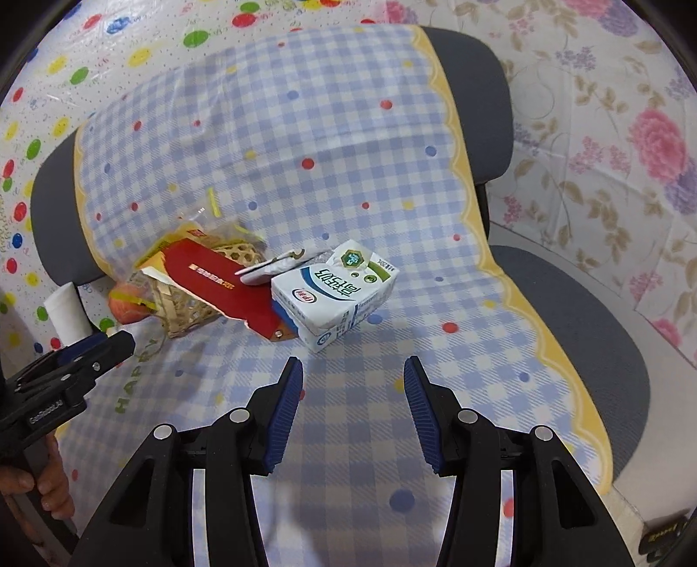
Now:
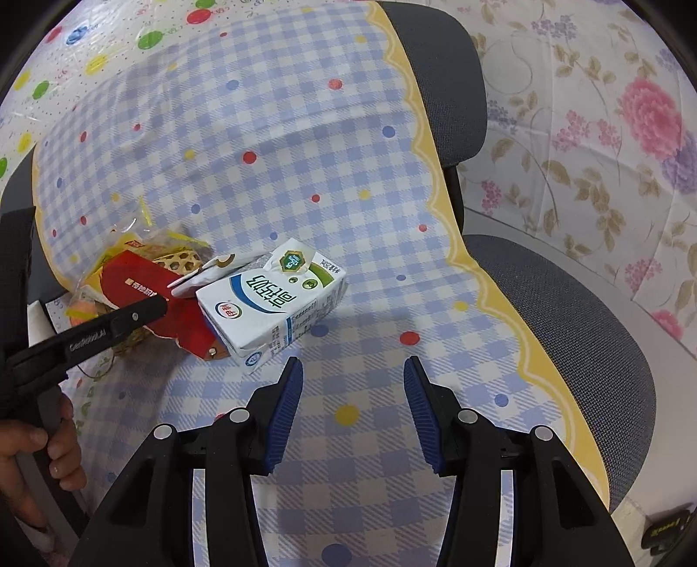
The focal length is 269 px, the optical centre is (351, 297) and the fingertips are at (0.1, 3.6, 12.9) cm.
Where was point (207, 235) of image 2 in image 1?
[262, 230]
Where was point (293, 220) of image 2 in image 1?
[344, 223]
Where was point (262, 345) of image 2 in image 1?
[333, 327]
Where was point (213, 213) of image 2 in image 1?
[269, 211]
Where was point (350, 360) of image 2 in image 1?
[403, 342]
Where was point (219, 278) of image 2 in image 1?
[291, 268]
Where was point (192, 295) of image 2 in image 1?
[263, 282]
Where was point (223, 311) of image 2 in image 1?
[299, 296]
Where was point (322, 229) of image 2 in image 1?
[370, 233]
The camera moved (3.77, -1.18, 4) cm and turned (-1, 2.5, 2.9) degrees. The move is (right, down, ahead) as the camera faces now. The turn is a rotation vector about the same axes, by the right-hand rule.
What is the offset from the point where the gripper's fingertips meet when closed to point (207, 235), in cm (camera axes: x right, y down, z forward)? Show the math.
Match in image 1: (262, 230)
Lens distortion: too large to triangulate
Estimated depth: about 28.6 cm
Right of the camera: about -17.4 cm
Down from the camera: about -7.5 cm
Offset = (right, down, depth) - fingertips = (-17.4, -7.5, 28.6) - (0.1, 3.6, 12.9) = (-17.5, -11.1, 15.7) cm
Would closing now pinch that exact spot? no
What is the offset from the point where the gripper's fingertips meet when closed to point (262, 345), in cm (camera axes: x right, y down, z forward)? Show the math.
Match in image 1: (333, 327)
Lens distortion: small
With the camera's turn undone = (333, 327) rotated by (1, -2.5, -2.9) degrees = (323, 324)
Shift in x = 323 - 262 = 61 px
Pixels from centre = 323 - 351 = -28 px
Depth = (focal length * move right - pixels from centre * move ahead) / shift = (269 * 3.77 - (-28) * 4) / 61 = (1014.13 - (-112)) / 61 = 1126.13 / 61 = 18.5 cm
Right of the camera: about -6.4 cm
Down from the camera: about 3.5 cm
Offset = (right, down, depth) - fingertips = (-6.4, 3.5, 18.5) - (0.1, 3.6, 12.9) = (-6.5, -0.1, 5.6) cm
Would closing now pinch that exact spot? no
